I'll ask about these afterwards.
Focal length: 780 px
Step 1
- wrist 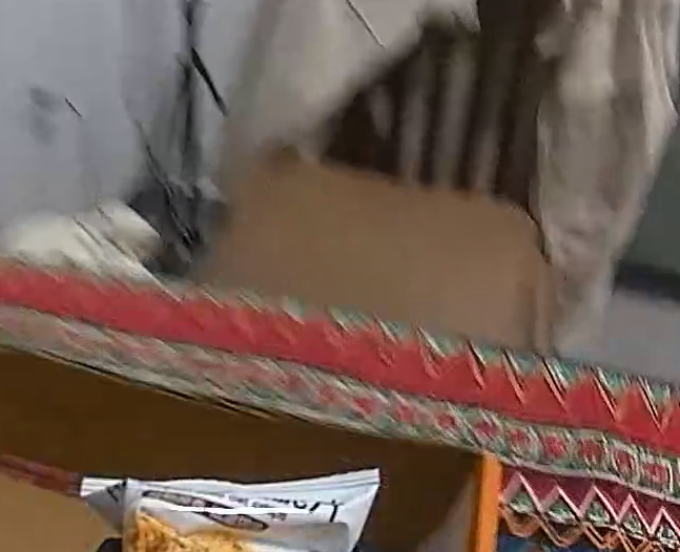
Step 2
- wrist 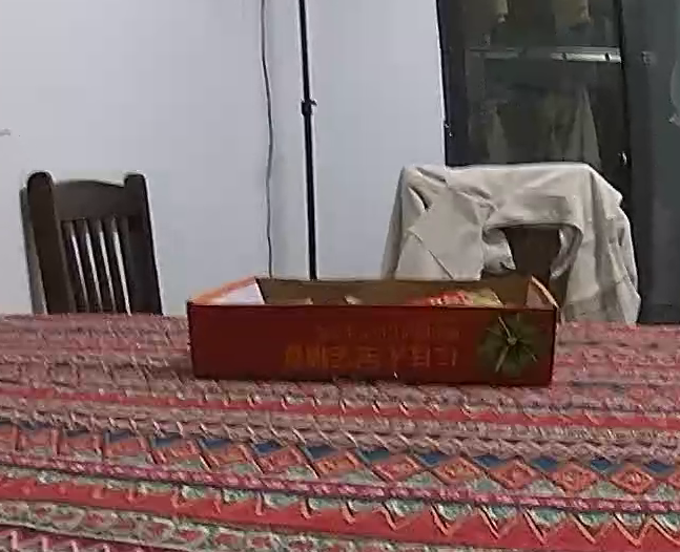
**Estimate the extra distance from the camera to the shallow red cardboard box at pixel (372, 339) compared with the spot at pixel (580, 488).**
About 255 mm

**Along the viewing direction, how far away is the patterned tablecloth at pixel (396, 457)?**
About 477 mm

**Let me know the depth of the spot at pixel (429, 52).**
About 2218 mm

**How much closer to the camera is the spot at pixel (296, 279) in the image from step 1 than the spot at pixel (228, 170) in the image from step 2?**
1186 mm

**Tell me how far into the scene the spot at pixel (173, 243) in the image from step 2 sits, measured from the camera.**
About 1737 mm

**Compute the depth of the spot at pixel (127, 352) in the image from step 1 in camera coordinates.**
About 371 mm

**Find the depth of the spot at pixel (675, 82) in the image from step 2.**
About 2450 mm

